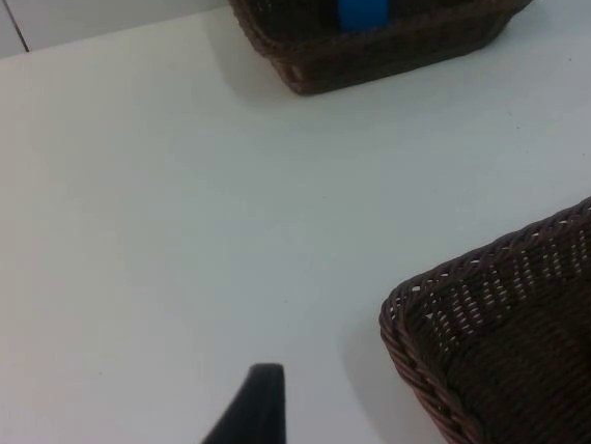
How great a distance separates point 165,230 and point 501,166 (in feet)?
0.96

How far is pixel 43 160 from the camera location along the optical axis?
601 mm

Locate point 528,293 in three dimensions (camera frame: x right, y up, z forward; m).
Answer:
(0.161, -0.049, 0.441)

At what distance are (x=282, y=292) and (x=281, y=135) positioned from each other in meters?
0.18

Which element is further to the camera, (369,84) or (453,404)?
(369,84)

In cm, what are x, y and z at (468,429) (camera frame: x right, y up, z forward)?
(9.2, -11.1, 34.0)

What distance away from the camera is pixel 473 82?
630 millimetres

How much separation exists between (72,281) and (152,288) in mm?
66

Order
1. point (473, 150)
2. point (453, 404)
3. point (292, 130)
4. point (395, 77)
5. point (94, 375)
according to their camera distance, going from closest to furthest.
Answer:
point (453, 404), point (94, 375), point (473, 150), point (292, 130), point (395, 77)

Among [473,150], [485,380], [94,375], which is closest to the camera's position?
[485,380]

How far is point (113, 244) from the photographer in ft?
1.72

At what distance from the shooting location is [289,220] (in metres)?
0.53

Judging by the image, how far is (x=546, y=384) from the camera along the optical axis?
409 millimetres

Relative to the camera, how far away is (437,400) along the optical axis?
35.0 centimetres

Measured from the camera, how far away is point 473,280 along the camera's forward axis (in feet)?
1.37

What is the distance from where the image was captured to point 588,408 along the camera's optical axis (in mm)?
398

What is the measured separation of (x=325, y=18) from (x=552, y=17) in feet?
0.80

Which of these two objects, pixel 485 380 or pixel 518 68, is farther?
pixel 518 68

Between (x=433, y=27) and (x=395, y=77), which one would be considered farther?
(x=395, y=77)

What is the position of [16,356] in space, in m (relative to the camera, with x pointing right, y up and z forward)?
(-0.201, -0.097, 0.462)

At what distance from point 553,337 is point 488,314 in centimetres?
4.4

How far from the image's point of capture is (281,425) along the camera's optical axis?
0.334 feet

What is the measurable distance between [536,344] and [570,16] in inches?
16.73
